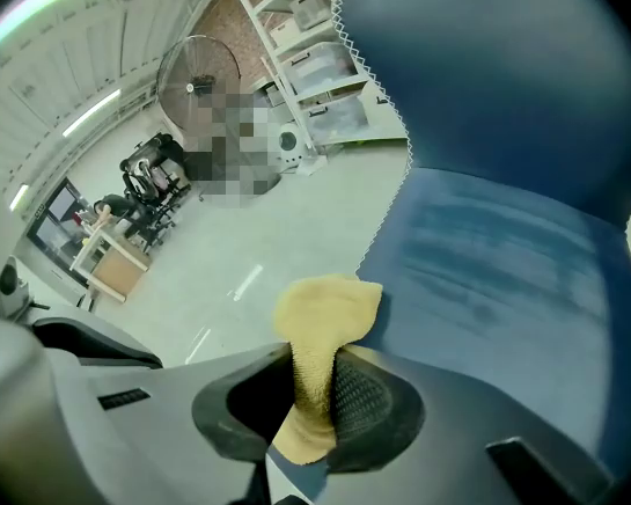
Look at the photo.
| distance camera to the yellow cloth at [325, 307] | 109 millimeters |
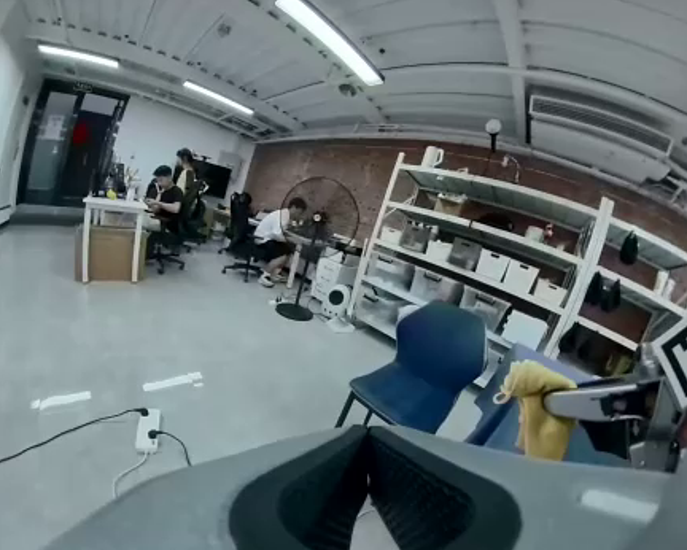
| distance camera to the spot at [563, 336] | 1478 millimeters |
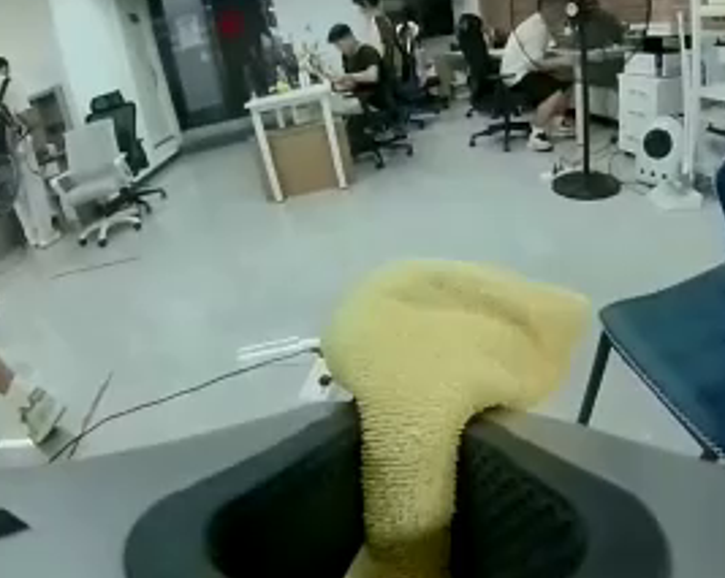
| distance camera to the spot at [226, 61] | 4704 millimeters |
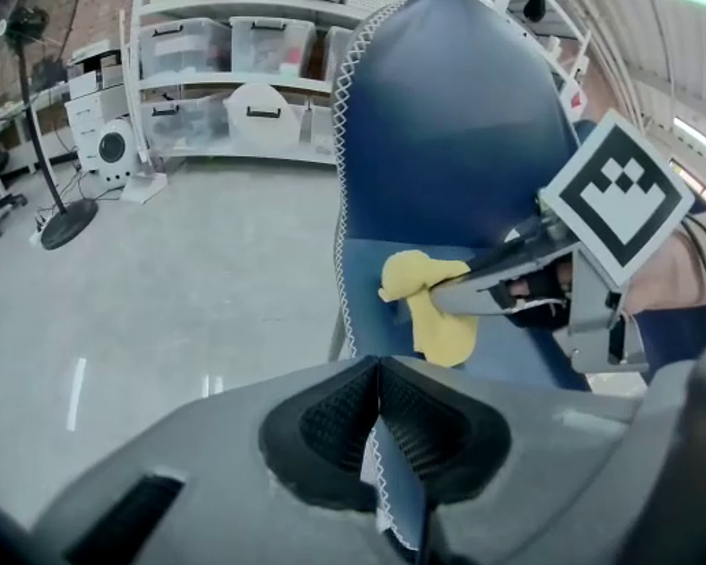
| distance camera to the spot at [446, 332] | 181 millimeters |
